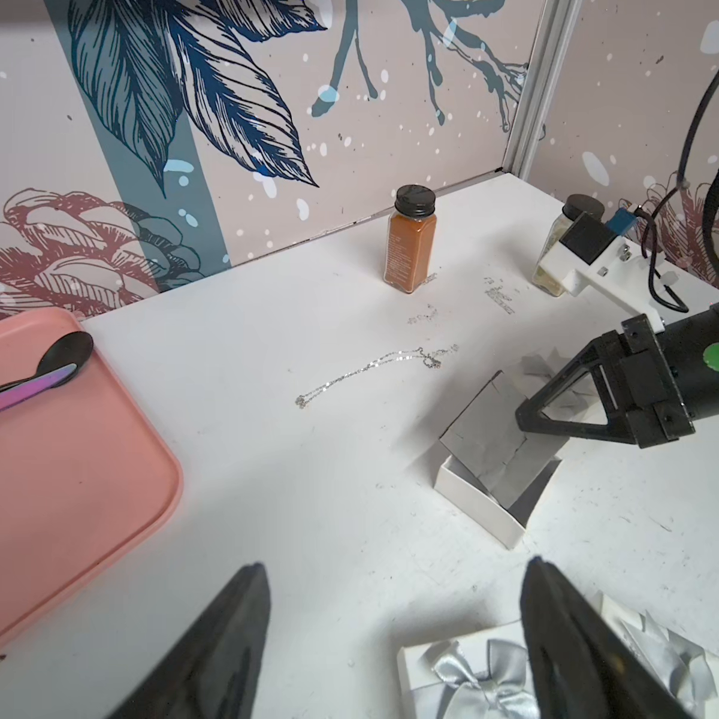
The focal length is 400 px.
| width (the bottle at (x=414, y=220)) | 5 cm |
| d(the bow-topped box at (x=466, y=677), the bottle at (x=414, y=220)) | 36 cm |
| distance from camera to the bottle at (x=414, y=220) | 42 cm |
| the bow-topped box at (x=466, y=677) depth from viewpoint | 21 cm |
